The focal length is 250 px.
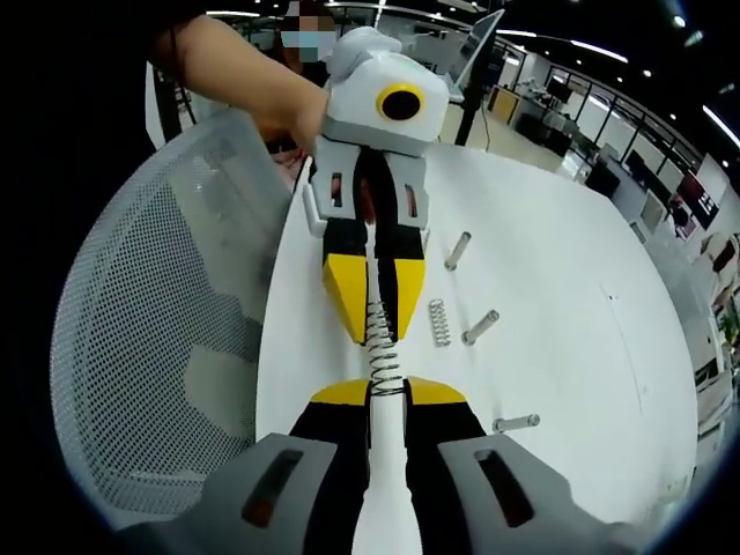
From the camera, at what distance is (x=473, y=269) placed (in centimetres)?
31.2

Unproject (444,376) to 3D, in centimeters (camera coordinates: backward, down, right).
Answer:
(-22.1, 10.1, 6.4)

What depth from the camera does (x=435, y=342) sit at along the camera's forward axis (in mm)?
243

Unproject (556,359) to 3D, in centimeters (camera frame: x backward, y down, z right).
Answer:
(-24.2, 11.0, 22.8)

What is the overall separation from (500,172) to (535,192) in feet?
0.35

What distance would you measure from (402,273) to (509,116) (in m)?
5.16

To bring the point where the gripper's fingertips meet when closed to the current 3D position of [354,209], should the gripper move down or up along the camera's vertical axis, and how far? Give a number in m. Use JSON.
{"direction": "up", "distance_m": 0.098}

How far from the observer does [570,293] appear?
31.4 cm

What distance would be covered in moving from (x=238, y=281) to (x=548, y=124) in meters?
5.24

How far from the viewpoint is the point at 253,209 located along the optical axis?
0.28 metres

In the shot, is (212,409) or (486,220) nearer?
(212,409)

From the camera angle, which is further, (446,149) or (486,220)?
(446,149)

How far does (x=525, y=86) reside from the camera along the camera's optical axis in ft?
10.44

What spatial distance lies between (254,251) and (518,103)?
506.1 centimetres

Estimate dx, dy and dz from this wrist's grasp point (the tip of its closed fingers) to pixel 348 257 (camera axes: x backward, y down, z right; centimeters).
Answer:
(-0.4, -7.0, -2.0)

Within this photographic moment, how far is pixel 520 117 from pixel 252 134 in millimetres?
5063

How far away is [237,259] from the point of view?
9.62 inches

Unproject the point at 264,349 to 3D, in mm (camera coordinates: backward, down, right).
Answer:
(-213, 74, -113)

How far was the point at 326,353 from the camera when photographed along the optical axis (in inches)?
8.73

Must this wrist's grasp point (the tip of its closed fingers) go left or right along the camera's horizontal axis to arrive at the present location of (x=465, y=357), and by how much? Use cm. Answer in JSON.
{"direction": "right", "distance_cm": 8.6}

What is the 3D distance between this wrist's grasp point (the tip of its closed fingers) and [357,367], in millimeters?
99

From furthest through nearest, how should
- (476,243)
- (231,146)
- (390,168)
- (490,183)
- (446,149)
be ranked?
1. (446,149)
2. (490,183)
3. (476,243)
4. (231,146)
5. (390,168)

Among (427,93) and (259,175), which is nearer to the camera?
(427,93)

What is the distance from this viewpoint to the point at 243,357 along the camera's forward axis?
0.735ft

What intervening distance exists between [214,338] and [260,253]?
12.5 centimetres

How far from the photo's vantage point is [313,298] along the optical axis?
256 mm

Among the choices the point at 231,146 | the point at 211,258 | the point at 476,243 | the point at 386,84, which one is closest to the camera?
the point at 386,84
